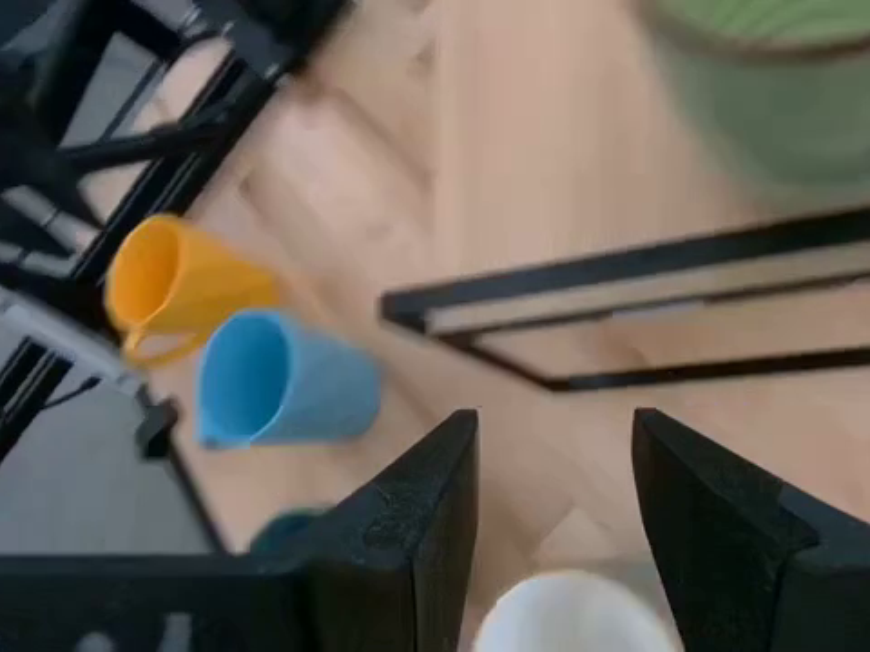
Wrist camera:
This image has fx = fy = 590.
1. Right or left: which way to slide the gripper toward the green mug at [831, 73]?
Confirmed: right.
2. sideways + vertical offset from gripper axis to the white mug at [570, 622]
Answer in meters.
Go 0.016 metres right and 0.137 metres down.
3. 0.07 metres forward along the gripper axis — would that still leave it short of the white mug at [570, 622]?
Yes.
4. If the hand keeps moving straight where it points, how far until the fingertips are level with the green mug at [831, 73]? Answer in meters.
0.026 metres.
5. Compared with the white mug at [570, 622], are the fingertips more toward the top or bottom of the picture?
The fingertips are nearer the top of the picture than the white mug at [570, 622].
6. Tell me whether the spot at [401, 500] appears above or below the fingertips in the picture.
In the picture, the spot at [401, 500] is below the fingertips.
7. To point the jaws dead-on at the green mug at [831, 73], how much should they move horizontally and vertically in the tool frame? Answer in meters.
You'd move 0.052 metres right and 0.062 metres up.
